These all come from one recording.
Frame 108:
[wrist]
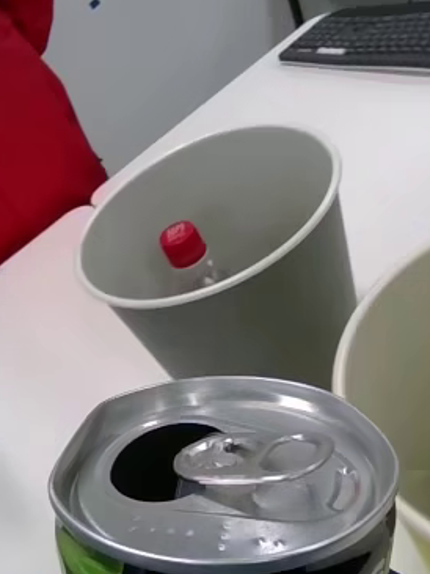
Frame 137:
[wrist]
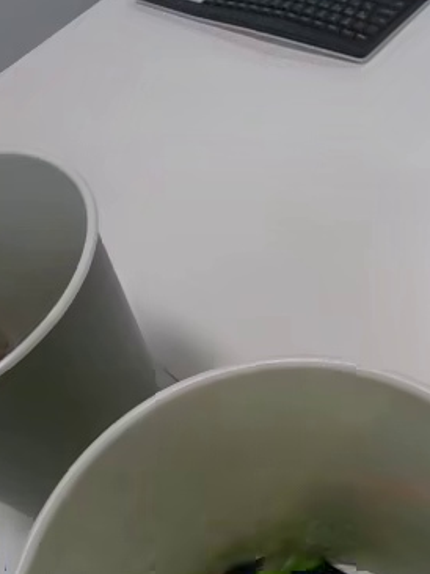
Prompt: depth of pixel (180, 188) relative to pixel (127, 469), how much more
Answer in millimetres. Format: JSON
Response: {"estimate_mm": 447}

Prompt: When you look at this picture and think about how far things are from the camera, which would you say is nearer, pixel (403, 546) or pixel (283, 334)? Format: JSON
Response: {"estimate": "pixel (403, 546)"}

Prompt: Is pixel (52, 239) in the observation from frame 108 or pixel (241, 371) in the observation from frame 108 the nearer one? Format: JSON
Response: {"estimate": "pixel (241, 371) in the observation from frame 108"}

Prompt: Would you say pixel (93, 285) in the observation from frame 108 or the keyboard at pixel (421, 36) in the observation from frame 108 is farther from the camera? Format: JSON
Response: {"estimate": "keyboard at pixel (421, 36) in the observation from frame 108"}

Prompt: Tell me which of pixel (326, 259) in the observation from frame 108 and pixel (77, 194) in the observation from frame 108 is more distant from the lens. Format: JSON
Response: {"estimate": "pixel (77, 194) in the observation from frame 108"}

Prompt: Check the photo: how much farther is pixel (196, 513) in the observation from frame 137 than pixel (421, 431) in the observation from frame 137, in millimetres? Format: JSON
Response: {"estimate_mm": 67}

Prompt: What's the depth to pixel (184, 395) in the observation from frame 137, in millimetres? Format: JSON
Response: {"estimate_mm": 265}

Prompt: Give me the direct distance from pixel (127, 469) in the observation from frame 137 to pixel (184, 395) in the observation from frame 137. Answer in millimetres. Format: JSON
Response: {"estimate_mm": 43}

